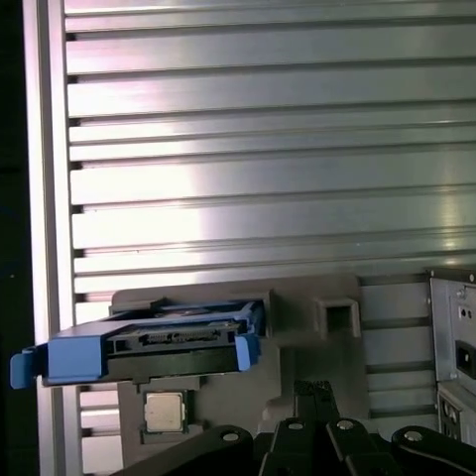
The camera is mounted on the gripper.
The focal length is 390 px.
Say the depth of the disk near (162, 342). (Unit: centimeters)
19.8 centimeters.
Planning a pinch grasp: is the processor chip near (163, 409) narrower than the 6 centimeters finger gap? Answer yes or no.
Yes.
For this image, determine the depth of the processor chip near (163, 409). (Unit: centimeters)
32.5 centimeters.
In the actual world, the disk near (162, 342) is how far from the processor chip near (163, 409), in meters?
0.161 meters.
